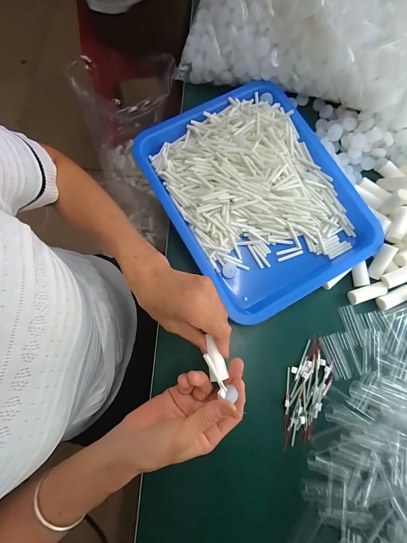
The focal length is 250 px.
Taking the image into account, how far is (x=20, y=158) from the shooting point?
278 mm

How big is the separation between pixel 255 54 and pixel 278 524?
0.637 metres

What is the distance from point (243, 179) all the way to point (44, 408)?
364 mm

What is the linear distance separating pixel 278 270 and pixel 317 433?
0.726ft

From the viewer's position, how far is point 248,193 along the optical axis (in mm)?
367

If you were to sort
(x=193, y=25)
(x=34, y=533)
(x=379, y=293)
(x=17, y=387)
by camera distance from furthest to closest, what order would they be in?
(x=193, y=25) → (x=379, y=293) → (x=34, y=533) → (x=17, y=387)

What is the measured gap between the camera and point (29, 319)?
228 mm

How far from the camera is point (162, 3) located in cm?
77.1

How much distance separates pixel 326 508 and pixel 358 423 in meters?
0.108

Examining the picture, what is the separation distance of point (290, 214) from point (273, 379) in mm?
239

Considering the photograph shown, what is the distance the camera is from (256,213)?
1.217ft

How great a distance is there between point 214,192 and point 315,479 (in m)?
0.399

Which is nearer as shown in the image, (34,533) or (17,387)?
(17,387)

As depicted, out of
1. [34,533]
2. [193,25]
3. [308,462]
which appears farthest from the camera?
[193,25]

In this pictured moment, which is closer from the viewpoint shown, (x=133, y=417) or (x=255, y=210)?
(x=133, y=417)

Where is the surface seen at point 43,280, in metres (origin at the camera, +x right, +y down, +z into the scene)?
(-0.153, 0.009, 0.245)

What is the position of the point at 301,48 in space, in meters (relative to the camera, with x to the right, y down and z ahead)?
(0.142, -0.319, 0.368)

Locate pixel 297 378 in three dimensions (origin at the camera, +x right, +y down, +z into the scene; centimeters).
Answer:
(13.0, 14.7, 33.2)

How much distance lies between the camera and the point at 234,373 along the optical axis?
10.31 inches

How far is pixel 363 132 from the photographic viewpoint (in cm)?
38.9

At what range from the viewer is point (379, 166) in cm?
40.3

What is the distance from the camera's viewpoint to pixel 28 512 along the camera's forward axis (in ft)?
0.830
